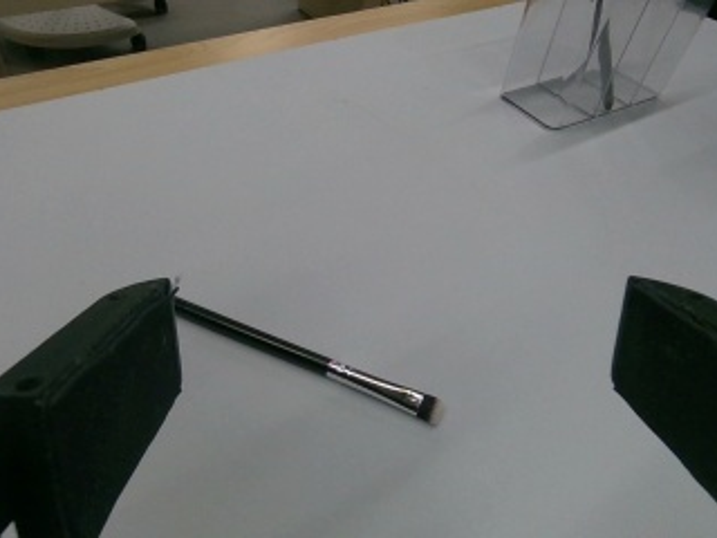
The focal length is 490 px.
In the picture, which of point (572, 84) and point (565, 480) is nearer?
point (565, 480)

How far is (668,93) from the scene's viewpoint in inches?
15.85

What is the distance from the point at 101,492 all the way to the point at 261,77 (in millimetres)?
362

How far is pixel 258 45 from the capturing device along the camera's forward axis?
0.46m

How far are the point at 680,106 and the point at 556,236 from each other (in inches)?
8.40

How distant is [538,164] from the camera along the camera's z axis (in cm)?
32.1

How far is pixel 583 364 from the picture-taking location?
0.718ft

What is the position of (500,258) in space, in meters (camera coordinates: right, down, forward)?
(0.075, -0.005, 0.260)

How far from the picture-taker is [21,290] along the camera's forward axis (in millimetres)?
225

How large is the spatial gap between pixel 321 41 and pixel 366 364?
362 mm

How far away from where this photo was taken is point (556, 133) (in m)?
0.35

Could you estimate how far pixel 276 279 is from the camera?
24.0 centimetres

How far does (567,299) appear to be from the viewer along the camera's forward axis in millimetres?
245

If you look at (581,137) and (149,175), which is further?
(581,137)

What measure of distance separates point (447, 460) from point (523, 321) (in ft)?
0.26

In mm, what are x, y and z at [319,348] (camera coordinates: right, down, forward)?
(-17, 35, 215)

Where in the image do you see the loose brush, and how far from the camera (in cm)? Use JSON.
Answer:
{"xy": [312, 362], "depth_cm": 20.7}
